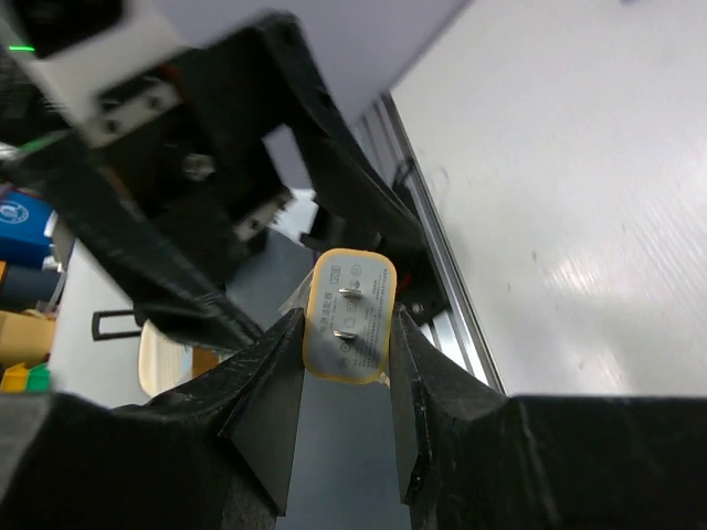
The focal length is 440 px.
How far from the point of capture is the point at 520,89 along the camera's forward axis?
0.50 meters

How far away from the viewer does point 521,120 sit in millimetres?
487

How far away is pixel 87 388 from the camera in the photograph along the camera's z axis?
1.64 m

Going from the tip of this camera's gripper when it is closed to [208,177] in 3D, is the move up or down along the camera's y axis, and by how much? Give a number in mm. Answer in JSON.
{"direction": "up", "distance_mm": 60}

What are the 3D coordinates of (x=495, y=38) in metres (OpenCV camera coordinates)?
(0.170, -0.287, 0.551)

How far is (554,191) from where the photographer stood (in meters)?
0.43

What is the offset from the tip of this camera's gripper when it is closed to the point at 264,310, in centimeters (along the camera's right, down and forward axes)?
(-17.8, 7.2, 66.4)

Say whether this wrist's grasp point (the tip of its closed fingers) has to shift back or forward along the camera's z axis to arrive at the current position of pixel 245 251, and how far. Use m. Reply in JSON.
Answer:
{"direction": "forward", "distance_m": 0.085}

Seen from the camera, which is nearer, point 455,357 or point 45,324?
point 455,357

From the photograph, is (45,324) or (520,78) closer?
(520,78)

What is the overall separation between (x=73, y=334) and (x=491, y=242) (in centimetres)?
204.1

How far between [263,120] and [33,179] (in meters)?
0.10

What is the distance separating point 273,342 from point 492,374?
0.37m

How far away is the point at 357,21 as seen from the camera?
1.988 ft

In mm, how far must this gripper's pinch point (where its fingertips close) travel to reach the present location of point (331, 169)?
91

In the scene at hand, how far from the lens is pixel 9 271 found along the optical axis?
81.62 inches

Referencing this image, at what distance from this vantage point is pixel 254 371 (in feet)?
0.30

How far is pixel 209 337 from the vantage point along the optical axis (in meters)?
0.19

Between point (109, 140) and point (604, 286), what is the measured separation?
1.245 ft

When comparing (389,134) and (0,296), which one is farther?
(0,296)

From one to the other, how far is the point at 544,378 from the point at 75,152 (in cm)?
39.0

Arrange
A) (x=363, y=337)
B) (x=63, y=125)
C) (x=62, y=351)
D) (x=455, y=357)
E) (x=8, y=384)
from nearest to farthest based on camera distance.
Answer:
1. (x=363, y=337)
2. (x=63, y=125)
3. (x=455, y=357)
4. (x=8, y=384)
5. (x=62, y=351)

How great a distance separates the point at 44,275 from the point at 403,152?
88.73 inches

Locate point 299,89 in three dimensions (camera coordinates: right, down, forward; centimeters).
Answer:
(-2.8, -7.9, 19.7)

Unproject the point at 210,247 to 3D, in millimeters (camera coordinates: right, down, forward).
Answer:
(-76, -7, 218)

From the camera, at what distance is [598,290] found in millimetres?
379

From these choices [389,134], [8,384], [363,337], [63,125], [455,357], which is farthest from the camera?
[8,384]
